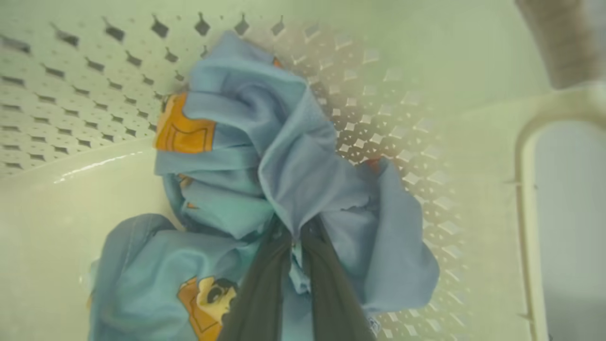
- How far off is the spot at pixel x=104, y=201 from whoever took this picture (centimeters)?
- Maybe 17.7 cm.
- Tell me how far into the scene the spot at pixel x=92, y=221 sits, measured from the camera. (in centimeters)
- I'd estimate 17.5 cm.
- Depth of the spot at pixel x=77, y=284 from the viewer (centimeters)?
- Approximately 17.2 cm.
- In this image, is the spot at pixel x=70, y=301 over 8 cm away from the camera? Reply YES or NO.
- YES
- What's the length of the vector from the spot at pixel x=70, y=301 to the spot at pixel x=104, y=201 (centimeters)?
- ~8.2 cm
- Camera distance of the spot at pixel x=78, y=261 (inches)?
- Around 6.8 in.
